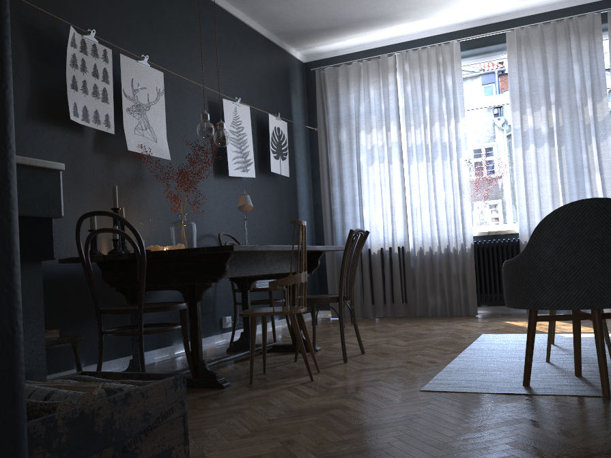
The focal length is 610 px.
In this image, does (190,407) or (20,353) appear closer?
(20,353)

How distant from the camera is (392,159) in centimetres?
644

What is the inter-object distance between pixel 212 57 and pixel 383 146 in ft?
7.01

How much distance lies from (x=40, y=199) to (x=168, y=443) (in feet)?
2.69

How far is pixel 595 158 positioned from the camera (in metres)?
5.61

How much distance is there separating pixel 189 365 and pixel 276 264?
0.94 meters

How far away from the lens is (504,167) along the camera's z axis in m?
6.07

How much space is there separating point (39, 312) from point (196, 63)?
355 centimetres

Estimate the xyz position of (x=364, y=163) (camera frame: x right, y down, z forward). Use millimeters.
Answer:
(643, -708, 6568)

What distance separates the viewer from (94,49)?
12.4 feet

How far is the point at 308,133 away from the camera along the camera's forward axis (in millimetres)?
7008

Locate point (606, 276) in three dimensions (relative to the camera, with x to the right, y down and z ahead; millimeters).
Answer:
(1232, 193, 2474)

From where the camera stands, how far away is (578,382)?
8.92ft

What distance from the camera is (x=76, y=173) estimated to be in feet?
12.1

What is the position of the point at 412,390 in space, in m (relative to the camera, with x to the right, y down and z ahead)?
(0.50, 0.75, 2.79)

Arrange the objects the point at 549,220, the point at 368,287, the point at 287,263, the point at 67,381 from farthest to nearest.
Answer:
the point at 368,287
the point at 287,263
the point at 549,220
the point at 67,381

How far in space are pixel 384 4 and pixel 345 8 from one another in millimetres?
365

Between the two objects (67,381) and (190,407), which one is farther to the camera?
(190,407)

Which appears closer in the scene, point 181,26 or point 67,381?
point 67,381

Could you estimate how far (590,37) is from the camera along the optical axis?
562 cm

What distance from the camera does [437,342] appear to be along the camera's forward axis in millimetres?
4309

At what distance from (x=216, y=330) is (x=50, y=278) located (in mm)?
1753

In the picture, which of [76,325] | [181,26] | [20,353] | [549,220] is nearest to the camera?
[20,353]
